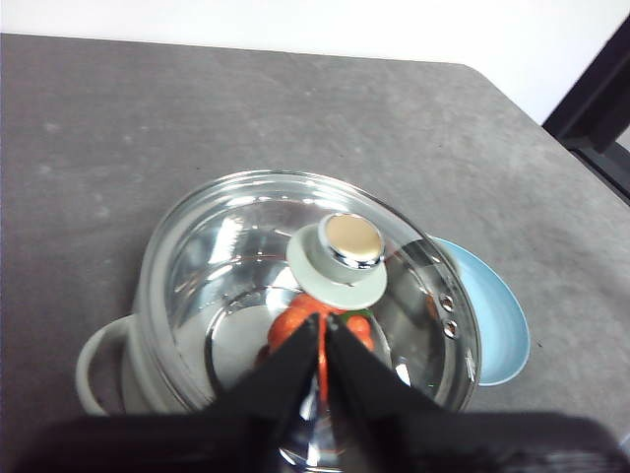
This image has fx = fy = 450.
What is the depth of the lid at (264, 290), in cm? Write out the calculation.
Real size ~ 24.2 cm
Endpoints: (138, 290), (463, 290)
Apparent size = 463 - 138 = 325 px
Depth = focal length * real size / apparent size = 450 * 24.2 / 325 = 33.5 cm
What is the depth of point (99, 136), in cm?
53.9
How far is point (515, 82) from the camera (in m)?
1.353
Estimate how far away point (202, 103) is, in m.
0.656
